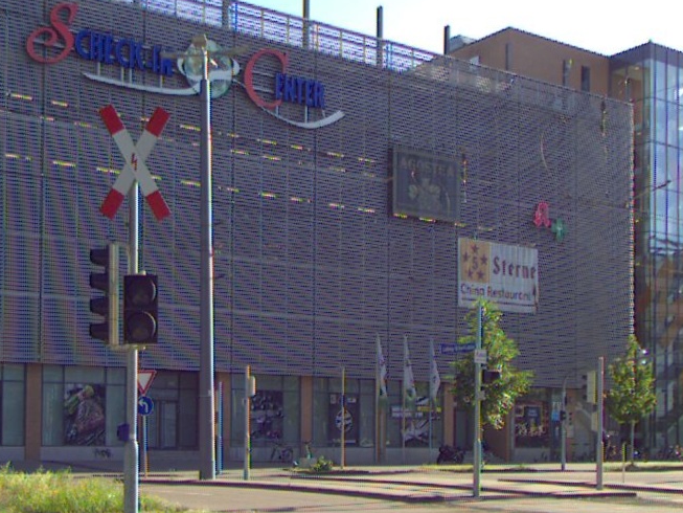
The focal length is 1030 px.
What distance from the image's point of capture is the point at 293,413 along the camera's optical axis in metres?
56.2

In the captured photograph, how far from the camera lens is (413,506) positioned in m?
19.9

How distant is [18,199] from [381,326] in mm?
22647

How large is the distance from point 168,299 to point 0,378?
31.3 ft

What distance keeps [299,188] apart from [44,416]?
18821 mm

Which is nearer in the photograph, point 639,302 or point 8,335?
point 8,335

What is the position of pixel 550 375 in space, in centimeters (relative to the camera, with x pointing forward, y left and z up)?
(6876, -1321, -743)

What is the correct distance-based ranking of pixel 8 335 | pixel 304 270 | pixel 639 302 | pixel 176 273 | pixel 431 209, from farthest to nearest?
pixel 639 302 → pixel 431 209 → pixel 304 270 → pixel 176 273 → pixel 8 335

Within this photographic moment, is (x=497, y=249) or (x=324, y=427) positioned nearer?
(x=324, y=427)

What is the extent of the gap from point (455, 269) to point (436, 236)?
98.9 inches

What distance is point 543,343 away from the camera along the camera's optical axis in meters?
69.4

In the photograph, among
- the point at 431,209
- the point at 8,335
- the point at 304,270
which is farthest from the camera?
the point at 431,209

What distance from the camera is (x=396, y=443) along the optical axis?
5766 cm

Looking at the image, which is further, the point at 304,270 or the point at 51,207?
the point at 304,270

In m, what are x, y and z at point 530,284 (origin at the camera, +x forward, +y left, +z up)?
(68.33, -11.75, -1.84)

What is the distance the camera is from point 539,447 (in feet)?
220

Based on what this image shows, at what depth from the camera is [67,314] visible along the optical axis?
47.8 meters

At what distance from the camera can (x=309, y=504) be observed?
19.7 meters

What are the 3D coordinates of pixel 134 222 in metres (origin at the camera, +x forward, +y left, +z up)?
(50.57, 10.24, 1.68)

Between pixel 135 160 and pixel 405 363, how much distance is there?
4764cm

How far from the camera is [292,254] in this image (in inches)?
2241

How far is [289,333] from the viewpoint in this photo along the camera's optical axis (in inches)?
2207

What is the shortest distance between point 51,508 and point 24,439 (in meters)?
30.0
